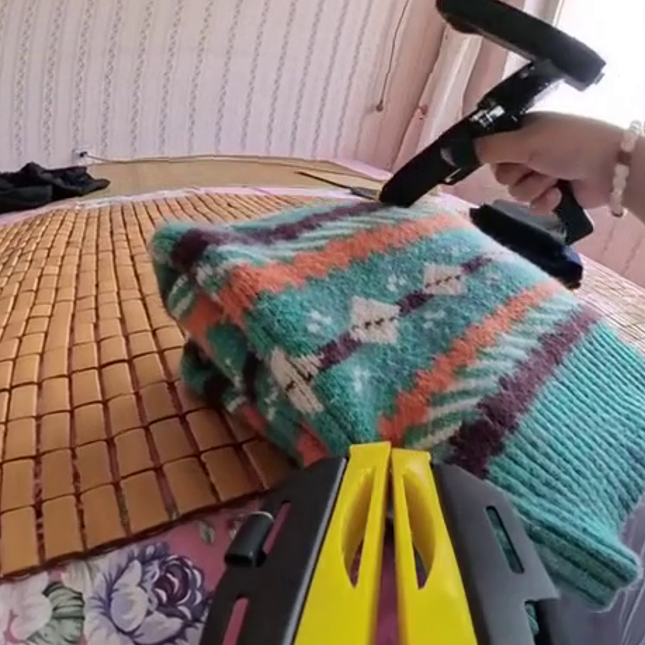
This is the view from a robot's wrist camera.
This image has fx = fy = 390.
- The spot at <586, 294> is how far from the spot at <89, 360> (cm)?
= 92.5
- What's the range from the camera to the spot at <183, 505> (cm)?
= 21.6
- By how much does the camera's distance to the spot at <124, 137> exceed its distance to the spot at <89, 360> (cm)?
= 155.8
